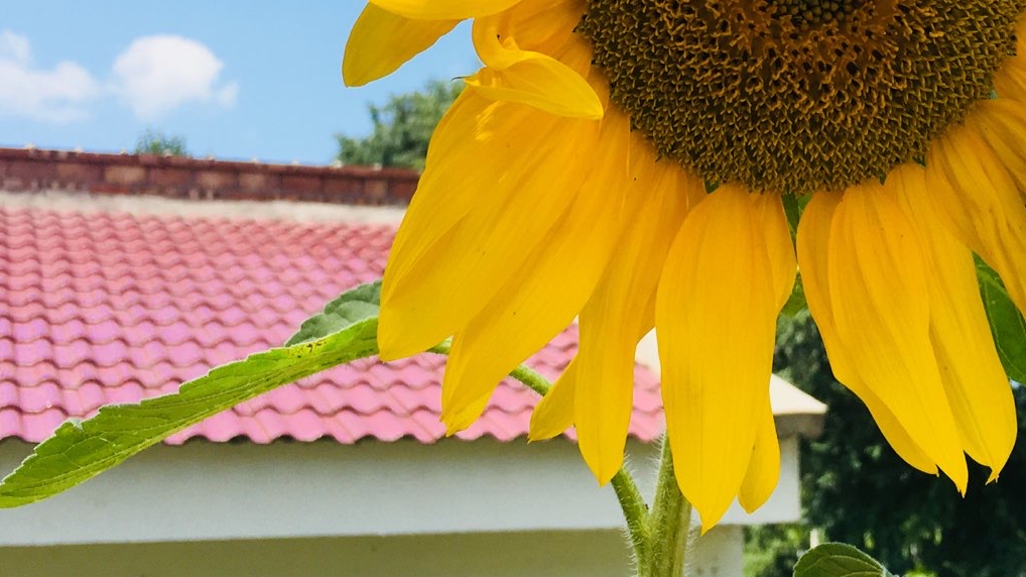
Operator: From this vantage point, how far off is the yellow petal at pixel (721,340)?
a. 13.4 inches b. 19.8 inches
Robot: b
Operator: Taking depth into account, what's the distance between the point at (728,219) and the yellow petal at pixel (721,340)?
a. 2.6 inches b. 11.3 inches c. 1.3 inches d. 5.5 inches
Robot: c
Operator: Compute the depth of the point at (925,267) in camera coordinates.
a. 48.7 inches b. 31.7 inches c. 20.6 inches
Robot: c
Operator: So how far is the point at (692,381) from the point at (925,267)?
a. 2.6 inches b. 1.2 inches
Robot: a
